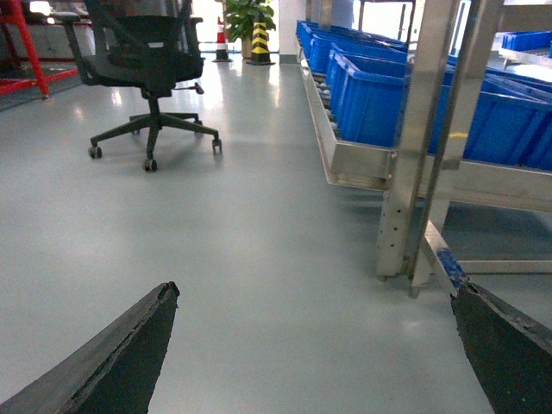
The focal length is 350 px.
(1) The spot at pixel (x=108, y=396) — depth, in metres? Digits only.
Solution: 0.072
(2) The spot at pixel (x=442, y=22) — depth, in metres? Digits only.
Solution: 0.600
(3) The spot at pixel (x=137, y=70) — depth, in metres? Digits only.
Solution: 1.451
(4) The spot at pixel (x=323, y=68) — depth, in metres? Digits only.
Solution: 1.642
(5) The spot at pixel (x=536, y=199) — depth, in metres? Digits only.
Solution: 0.861
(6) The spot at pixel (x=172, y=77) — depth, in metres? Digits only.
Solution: 1.504
